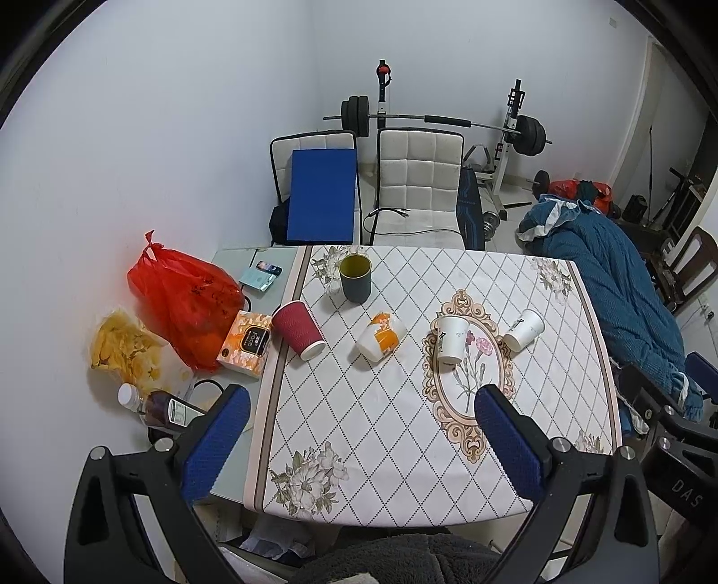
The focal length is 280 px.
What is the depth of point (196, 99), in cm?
51.5
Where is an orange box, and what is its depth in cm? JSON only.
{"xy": [244, 343], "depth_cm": 55.4}
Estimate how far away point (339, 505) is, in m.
0.412
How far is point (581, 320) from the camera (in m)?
0.592
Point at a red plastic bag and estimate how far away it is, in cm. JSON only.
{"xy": [188, 305], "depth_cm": 50.3}
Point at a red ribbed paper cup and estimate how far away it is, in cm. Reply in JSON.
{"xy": [298, 329], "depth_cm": 55.1}
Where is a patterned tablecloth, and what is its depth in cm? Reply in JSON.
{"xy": [381, 427], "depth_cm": 49.7}
